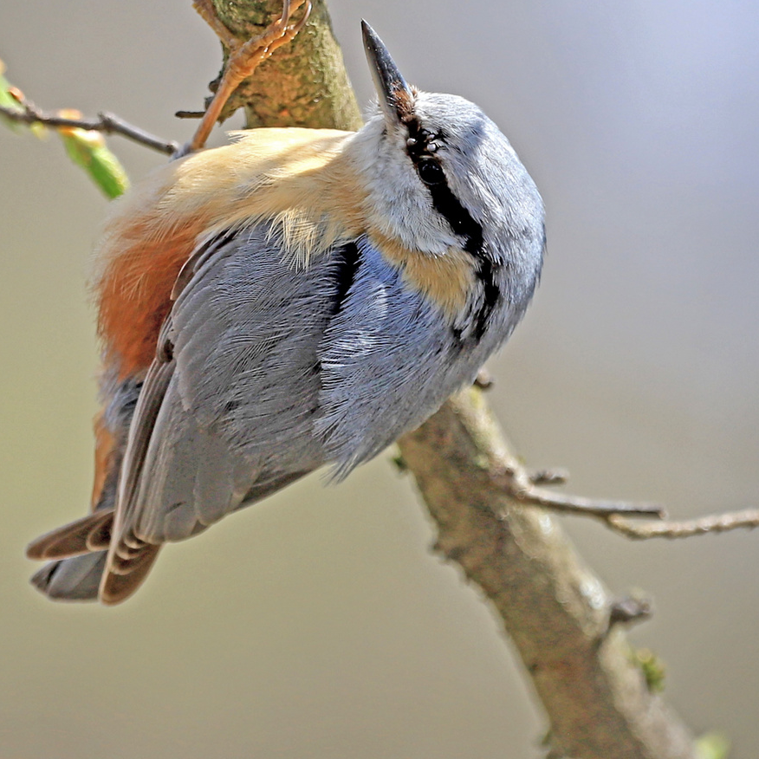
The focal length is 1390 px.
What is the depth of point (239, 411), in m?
0.241
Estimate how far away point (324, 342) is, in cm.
24.0
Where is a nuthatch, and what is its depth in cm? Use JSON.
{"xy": [291, 314], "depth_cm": 24.2}
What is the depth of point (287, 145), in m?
0.251
